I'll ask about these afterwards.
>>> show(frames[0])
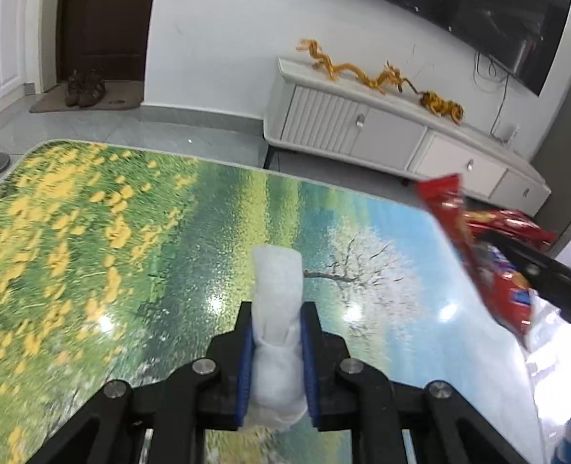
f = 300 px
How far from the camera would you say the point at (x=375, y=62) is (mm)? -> Approx. 1131 mm
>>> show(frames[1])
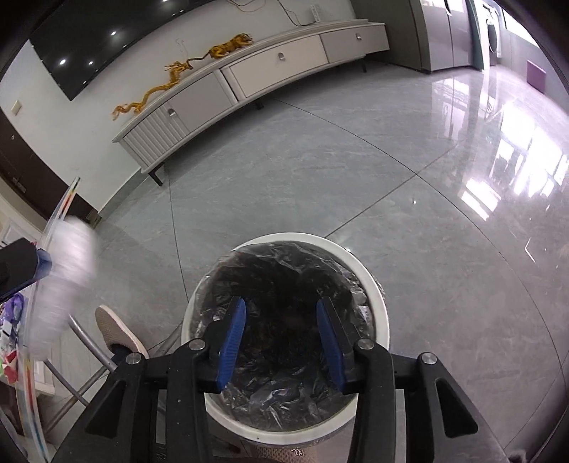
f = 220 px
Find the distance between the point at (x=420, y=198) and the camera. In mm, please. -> Approx. 519 mm
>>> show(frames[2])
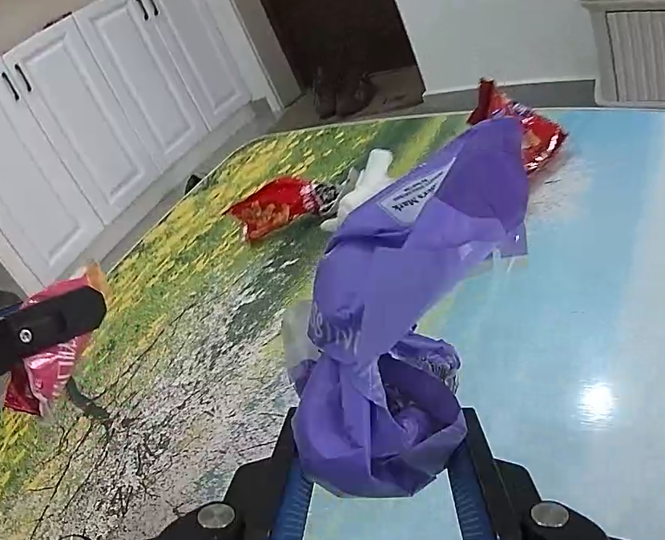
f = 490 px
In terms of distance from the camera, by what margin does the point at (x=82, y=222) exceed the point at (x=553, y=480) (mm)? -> Approx. 1613 mm
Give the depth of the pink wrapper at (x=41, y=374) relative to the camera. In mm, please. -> Approx. 168 mm
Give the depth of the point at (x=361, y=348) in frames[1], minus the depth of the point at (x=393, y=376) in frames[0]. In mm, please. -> -105 mm
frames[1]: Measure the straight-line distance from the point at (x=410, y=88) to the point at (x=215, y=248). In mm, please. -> Approx. 1309 mm
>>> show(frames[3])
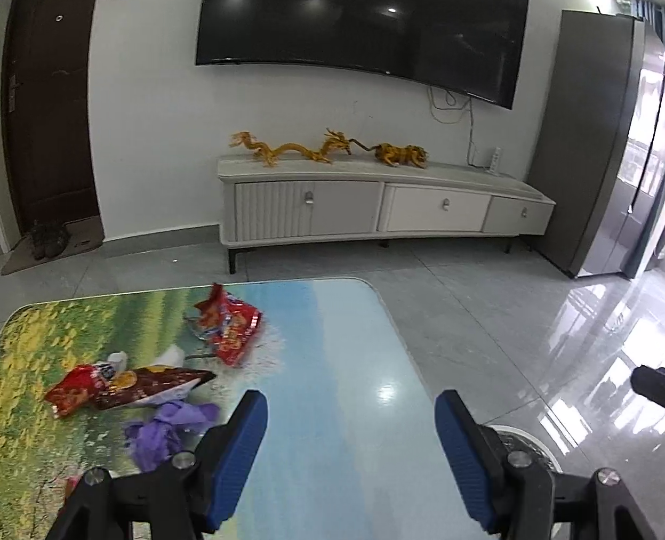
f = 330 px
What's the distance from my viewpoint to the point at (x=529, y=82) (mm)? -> Approx. 1481 mm
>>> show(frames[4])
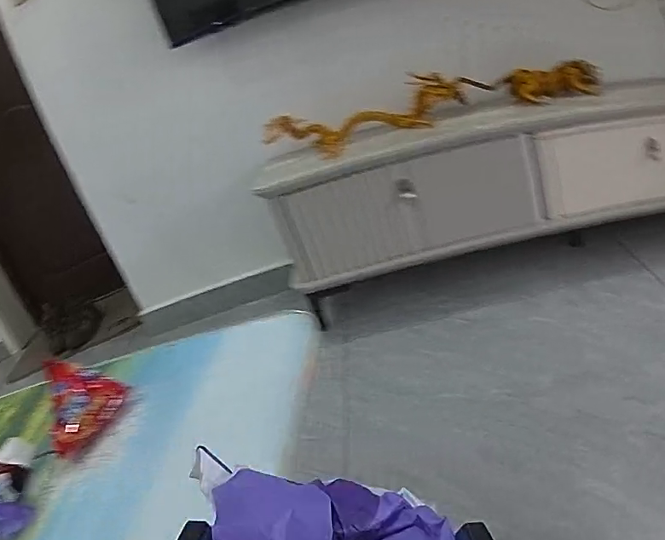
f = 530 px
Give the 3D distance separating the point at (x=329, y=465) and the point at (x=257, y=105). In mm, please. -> Approx. 984 mm
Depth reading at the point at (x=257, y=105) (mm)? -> Approx. 1411 mm
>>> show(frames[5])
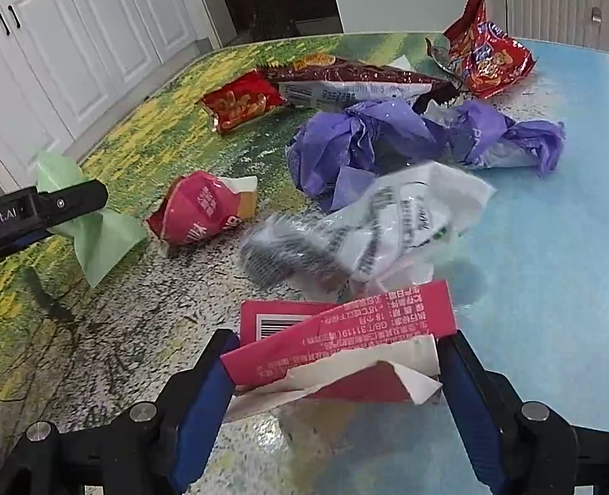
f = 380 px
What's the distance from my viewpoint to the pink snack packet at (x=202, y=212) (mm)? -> Approx. 201 mm
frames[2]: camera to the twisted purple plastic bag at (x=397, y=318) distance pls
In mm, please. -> Approx. 102 mm
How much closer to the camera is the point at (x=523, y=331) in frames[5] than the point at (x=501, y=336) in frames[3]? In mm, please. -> 984 mm
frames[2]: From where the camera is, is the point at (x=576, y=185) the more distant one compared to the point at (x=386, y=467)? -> Yes
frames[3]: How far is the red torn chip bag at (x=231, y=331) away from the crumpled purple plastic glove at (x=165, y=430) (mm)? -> Approx. 144 mm
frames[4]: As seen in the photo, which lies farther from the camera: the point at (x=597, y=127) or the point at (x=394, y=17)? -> The point at (x=394, y=17)
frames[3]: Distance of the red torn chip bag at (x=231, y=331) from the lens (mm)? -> Approx. 336 mm
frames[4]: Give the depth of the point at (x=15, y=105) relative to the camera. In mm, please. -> Approx. 1991 mm
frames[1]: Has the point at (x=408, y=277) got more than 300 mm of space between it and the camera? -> Yes
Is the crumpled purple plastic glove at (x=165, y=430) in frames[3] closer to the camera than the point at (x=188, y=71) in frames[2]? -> Yes
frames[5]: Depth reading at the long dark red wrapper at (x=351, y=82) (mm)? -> Approx. 192 mm
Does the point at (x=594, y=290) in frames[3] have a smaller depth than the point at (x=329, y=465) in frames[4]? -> No
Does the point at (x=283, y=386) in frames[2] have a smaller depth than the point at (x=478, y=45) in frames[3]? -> Yes
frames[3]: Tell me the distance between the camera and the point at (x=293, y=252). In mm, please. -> Approx. 1456 mm
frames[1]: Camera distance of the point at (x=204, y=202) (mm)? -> Approx. 828 mm
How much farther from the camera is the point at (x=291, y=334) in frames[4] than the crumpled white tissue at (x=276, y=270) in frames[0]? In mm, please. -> 304 mm
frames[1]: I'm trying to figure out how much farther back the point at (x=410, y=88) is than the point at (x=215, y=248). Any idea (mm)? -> Approx. 138 mm
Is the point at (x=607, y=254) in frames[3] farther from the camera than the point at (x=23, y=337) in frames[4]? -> No
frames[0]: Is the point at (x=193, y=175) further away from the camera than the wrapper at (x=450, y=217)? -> Yes
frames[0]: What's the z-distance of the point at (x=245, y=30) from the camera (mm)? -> Approx. 1024 mm
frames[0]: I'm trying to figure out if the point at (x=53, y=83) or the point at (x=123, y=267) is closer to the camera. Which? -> The point at (x=123, y=267)
